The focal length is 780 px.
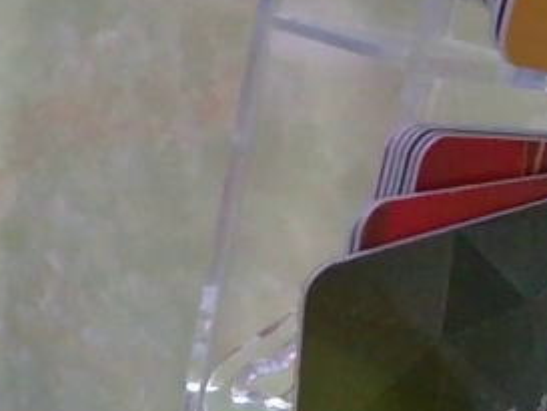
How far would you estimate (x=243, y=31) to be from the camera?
232 millimetres

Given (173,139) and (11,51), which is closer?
(173,139)

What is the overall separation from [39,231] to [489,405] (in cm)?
26.0

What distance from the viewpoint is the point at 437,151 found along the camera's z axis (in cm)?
7.7

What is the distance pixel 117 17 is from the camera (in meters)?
0.276

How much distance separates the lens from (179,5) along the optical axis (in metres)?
0.252

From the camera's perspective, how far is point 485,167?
3.21 inches

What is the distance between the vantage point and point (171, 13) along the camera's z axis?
255 mm

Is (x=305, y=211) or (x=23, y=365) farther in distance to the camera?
(x=23, y=365)

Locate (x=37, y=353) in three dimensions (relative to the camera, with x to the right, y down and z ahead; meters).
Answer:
(-0.095, 0.059, 0.332)

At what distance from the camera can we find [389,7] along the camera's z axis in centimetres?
19.4

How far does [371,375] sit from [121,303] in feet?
0.716

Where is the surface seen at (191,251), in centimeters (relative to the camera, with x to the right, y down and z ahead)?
(-2.6, 1.4, 25.8)

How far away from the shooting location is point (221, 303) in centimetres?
24.9

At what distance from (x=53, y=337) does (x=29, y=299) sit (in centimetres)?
2.2

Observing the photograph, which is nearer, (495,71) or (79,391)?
(495,71)

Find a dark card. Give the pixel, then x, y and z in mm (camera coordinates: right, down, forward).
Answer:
(453,335), at (20, 14, 84)

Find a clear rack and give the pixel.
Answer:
(295, 33)

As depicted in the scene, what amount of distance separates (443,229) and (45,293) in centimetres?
27.0
